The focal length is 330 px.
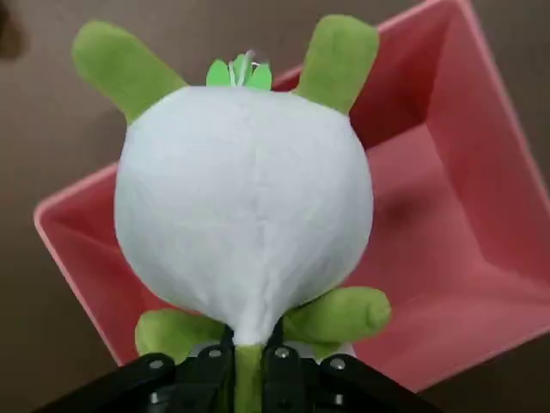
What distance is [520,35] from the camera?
1.018ft

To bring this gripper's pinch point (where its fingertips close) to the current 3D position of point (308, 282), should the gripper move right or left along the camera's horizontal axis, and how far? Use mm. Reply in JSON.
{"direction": "right", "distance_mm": 22}

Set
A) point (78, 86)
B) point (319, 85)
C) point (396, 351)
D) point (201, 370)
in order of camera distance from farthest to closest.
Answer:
point (78, 86)
point (396, 351)
point (319, 85)
point (201, 370)

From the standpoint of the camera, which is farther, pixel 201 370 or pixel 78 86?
pixel 78 86

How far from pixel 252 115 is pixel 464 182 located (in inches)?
9.53

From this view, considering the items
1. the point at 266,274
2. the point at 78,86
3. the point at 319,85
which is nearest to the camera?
the point at 266,274

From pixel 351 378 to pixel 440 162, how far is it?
0.278 meters

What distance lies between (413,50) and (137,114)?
0.707ft

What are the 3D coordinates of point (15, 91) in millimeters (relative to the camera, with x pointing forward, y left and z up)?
(315, 249, 111)

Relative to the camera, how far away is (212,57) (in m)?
0.312

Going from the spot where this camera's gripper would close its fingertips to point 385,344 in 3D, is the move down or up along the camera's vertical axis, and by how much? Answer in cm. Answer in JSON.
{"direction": "down", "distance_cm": 6.8}

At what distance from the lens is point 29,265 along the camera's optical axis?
0.332 meters

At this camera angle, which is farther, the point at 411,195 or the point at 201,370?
the point at 411,195

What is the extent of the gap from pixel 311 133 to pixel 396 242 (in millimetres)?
224

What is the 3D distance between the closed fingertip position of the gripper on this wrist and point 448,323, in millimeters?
206

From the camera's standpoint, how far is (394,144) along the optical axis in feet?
1.044

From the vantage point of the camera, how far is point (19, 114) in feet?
1.040

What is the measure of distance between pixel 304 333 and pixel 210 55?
26.9 centimetres

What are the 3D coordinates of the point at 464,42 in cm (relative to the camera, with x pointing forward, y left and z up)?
(22.0, -12.5, 11.0)

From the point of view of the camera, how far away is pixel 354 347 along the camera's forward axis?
0.318m

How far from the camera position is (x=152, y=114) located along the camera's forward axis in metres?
0.142

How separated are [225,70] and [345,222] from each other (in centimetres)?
10.5

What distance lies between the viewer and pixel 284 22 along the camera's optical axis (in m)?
0.309

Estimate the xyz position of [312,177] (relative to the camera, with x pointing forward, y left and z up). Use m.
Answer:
(0.134, -0.015, 0.012)

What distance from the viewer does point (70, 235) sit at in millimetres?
247

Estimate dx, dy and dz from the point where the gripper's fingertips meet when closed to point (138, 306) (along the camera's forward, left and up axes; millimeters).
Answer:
(124, 107, -29)

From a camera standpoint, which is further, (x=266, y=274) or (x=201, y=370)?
(x=266, y=274)
